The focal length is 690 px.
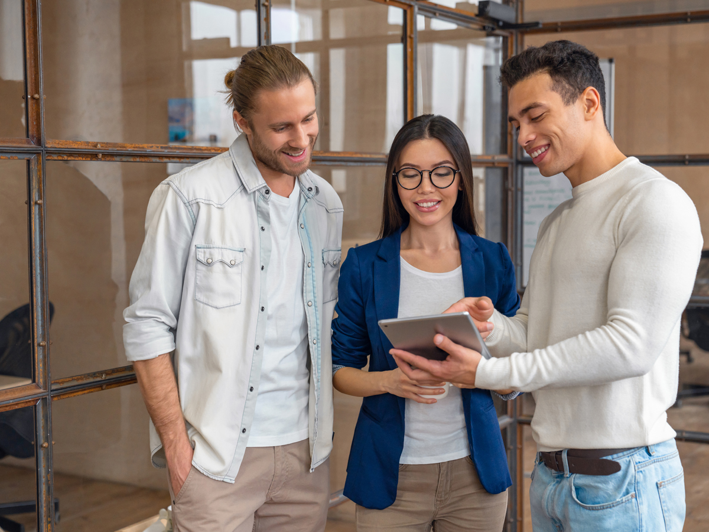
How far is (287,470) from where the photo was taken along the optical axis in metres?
1.69

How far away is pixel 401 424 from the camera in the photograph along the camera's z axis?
164 cm

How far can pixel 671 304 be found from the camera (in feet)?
3.97

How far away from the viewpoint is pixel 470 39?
3.06 m

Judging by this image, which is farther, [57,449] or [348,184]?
[348,184]

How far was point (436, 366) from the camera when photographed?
4.64 ft

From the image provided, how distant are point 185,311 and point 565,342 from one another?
0.84 m

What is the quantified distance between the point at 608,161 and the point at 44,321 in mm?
1360

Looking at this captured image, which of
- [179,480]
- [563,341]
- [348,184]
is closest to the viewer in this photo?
[563,341]

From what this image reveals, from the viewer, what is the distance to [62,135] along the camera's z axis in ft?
5.73

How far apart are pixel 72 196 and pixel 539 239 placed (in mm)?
1159

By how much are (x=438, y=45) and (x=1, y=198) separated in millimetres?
1885

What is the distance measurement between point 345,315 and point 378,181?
1074 mm

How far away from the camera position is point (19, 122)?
167 centimetres

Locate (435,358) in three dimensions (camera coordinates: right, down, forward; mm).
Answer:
(169, 193, 1446)

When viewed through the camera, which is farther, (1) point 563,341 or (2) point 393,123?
(2) point 393,123

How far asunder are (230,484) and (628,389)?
2.95 feet

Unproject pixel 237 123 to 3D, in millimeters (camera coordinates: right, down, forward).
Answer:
(-280, -343, 1677)

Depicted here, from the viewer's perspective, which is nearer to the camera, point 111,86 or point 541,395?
point 541,395

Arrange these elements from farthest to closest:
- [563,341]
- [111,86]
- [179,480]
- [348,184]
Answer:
[348,184], [111,86], [179,480], [563,341]

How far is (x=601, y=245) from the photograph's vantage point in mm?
1318

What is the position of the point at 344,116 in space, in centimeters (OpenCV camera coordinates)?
(-4, -55, 254)

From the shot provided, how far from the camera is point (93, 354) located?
1.84m
